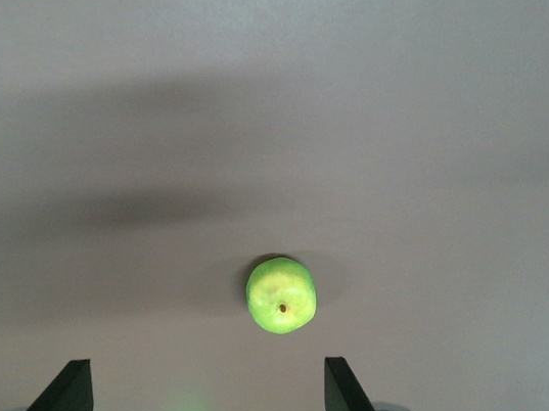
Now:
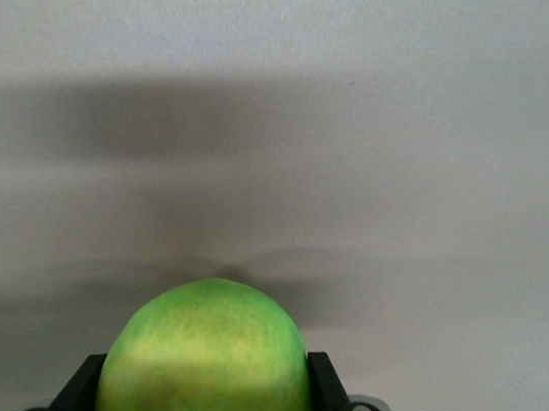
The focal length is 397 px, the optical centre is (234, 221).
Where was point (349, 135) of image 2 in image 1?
[334, 210]
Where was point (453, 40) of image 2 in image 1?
[369, 179]
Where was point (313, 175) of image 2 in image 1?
[321, 224]
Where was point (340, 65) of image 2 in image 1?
[330, 188]
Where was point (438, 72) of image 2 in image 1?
[365, 188]
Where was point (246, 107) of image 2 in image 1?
[297, 203]
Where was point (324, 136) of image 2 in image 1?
[325, 211]
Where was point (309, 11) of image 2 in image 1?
[319, 172]
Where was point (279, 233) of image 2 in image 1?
[309, 246]
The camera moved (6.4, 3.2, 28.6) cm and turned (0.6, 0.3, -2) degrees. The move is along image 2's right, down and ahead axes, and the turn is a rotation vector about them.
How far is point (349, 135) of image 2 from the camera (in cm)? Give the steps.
Match in image 1: (334, 210)
Lens distortion: small
Without the rotation = (334, 210) rotated by (-0.6, -0.3, 2) degrees = (332, 218)
Parallax in y = 218 - 135 = 83 px
Pixels from centre = 218 - 221 = -3 px
Depth = (focal length * move down - pixels from centre * move ahead) / parallax = (397 * 3.2 - (-3) * 28.6) / 83 = (1270.4 - (-85.8)) / 83 = 1356.2 / 83 = 16.3 cm
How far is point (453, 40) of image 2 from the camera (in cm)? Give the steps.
Match in image 1: (369, 179)
Lens distortion: small
Without the rotation = (369, 179) rotated by (-0.6, -0.3, 2) degrees = (368, 188)
Parallax in y = 188 - 40 = 148 px
Pixels from centre = 188 - 221 = -33 px
Depth = (focal length * move down - pixels from centre * move ahead) / parallax = (397 * 3.2 - (-33) * 28.6) / 148 = (1270.4 - (-943.8)) / 148 = 2214.2 / 148 = 15.0 cm
